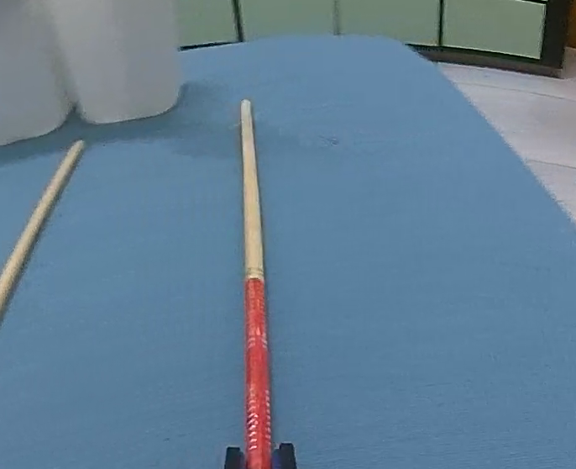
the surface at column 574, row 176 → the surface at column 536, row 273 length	1.192 m
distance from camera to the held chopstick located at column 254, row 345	0.151 m
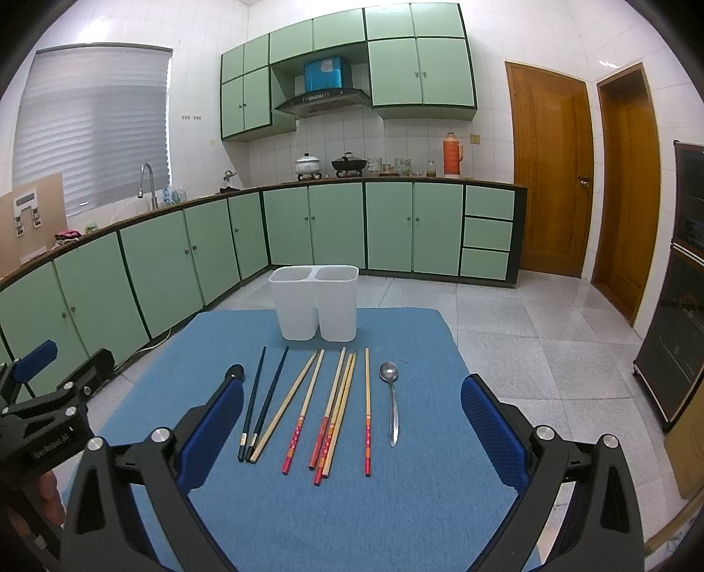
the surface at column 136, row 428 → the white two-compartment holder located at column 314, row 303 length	0.376 m
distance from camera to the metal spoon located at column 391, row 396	0.357 m
